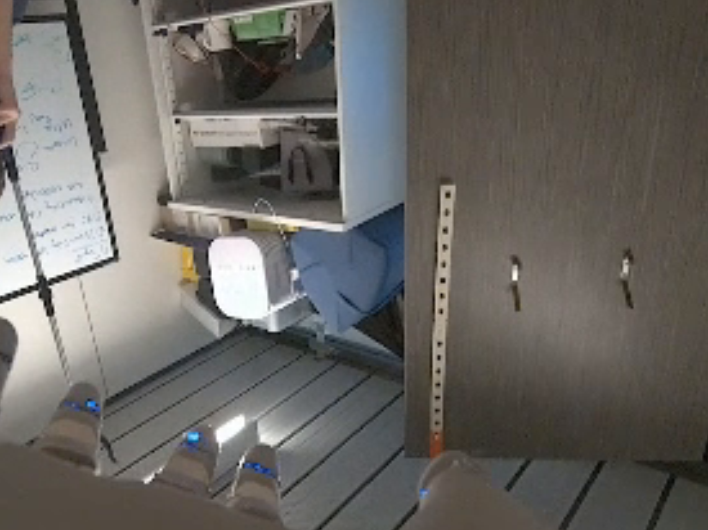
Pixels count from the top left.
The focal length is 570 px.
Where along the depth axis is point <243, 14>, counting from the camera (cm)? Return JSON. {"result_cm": 180.7}
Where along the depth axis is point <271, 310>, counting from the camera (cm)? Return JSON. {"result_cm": 212.0}
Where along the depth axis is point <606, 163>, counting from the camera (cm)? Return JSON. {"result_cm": 123.4}
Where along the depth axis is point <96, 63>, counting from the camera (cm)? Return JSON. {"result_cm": 233.8}
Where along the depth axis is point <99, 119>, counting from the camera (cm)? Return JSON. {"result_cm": 222.7}
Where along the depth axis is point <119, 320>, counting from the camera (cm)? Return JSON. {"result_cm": 266.3}
